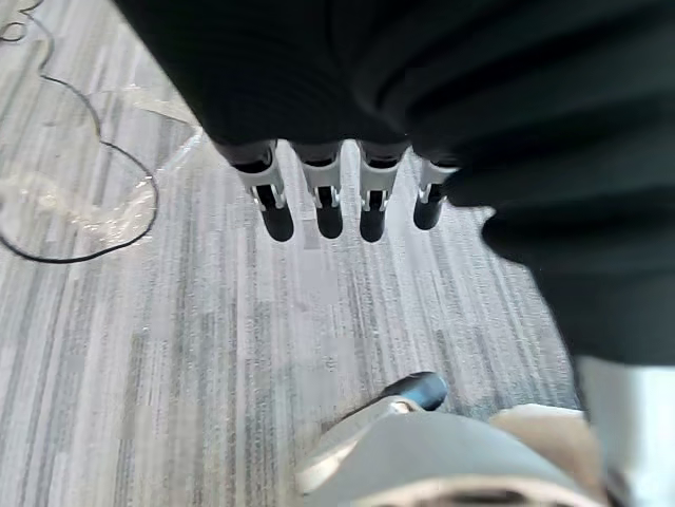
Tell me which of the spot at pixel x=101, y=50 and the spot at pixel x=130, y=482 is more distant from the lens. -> The spot at pixel x=101, y=50.
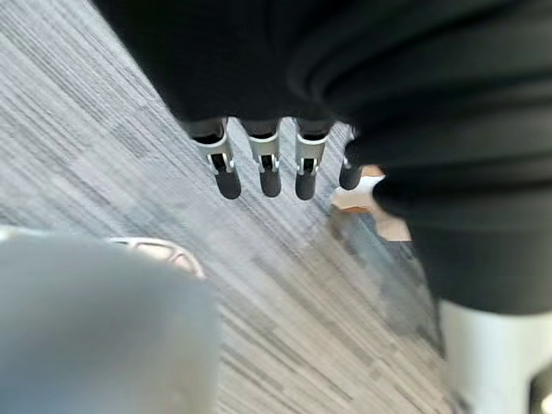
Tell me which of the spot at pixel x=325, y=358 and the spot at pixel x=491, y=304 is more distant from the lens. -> The spot at pixel x=325, y=358.
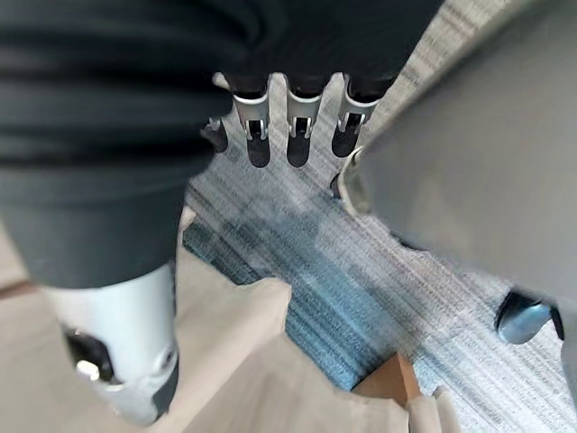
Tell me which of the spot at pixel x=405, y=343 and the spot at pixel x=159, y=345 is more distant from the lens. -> The spot at pixel x=405, y=343.
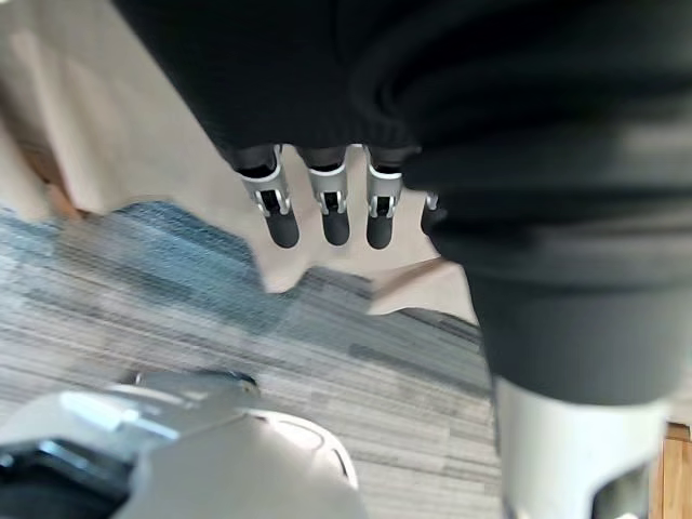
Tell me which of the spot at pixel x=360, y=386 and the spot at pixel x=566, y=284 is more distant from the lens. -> The spot at pixel x=360, y=386.
